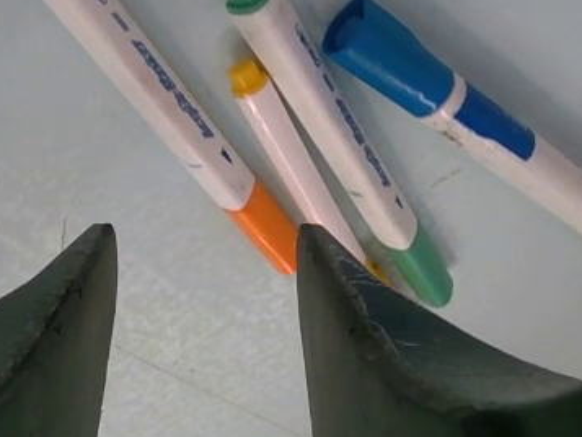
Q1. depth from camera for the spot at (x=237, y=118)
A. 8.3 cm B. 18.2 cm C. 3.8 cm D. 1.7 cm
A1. B.

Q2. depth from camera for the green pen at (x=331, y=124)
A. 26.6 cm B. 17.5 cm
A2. B.

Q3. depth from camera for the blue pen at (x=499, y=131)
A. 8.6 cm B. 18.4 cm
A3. B.

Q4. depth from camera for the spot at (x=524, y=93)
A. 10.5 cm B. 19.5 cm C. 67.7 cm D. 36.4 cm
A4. B.

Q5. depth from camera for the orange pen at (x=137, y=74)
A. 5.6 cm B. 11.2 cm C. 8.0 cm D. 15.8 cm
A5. D.

